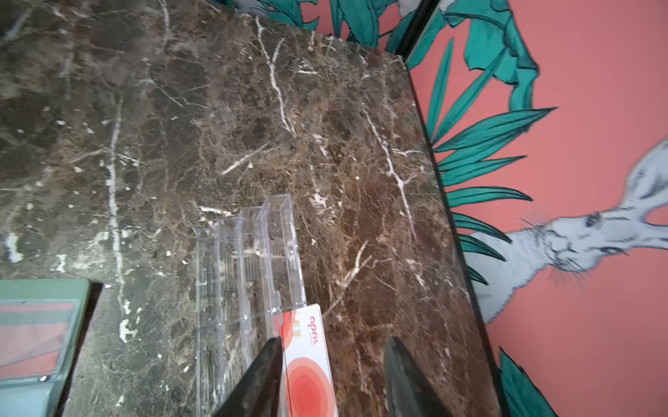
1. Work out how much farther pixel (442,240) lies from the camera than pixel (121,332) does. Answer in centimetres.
16.7 cm
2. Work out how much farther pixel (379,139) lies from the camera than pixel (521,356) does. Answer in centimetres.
11.2 cm
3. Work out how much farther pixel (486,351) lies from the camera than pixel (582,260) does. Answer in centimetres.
7.1 cm
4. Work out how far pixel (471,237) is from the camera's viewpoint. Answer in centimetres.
42.2 cm
